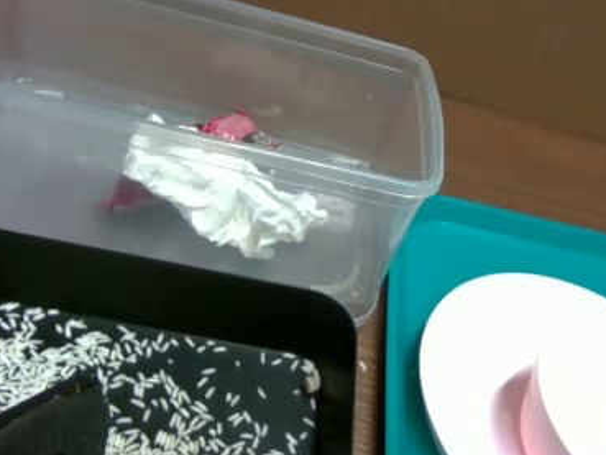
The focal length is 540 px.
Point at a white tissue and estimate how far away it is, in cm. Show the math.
Position in the image: (248, 216)
Edges: (128, 150), (303, 237)
Apparent size = √((303 - 128)² + (237 - 150)²) = 195 px
True size ≈ 9.3 cm
Distance from the camera = focal length · true size / apparent size = 540 · 9.3 / 195 = 25.8 cm
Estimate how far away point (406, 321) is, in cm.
32.3
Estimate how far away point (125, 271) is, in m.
0.26
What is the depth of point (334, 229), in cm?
27.0
